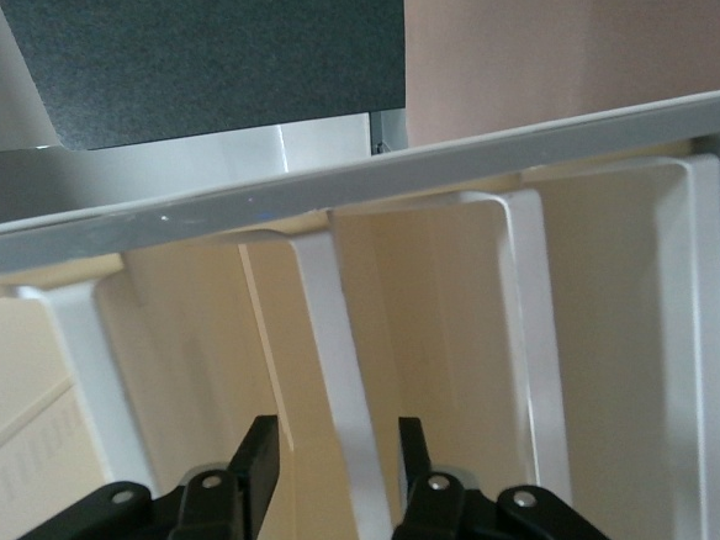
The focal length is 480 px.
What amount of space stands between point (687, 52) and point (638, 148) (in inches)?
2.80

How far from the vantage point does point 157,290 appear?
177 millimetres

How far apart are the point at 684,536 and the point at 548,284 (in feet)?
0.47

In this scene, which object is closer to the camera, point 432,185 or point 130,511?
point 130,511

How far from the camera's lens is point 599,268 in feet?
0.70

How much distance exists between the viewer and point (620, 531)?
9.63 inches

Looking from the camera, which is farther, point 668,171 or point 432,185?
point 668,171

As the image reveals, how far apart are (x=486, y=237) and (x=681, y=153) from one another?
0.07 m

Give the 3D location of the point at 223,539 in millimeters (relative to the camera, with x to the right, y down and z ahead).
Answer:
(-26, 51, 89)

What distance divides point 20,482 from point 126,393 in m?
0.09

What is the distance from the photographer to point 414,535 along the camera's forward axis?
90mm

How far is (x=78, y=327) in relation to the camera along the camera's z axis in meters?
0.13

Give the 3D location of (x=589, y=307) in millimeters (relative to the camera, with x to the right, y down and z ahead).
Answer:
(109, 18, 225)

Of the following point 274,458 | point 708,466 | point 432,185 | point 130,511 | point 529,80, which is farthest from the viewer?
point 529,80

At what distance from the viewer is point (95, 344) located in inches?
5.10

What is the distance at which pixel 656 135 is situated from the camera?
0.15m

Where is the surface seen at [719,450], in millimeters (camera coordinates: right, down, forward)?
(140, 70, 181)

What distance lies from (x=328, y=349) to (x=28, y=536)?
0.09 m

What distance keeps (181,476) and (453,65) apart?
0.40m

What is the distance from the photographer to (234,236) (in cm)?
13.7

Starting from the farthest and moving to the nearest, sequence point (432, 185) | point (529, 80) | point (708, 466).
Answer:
point (529, 80)
point (708, 466)
point (432, 185)

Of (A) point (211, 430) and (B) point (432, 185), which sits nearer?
(B) point (432, 185)

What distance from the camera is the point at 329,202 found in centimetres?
13.5
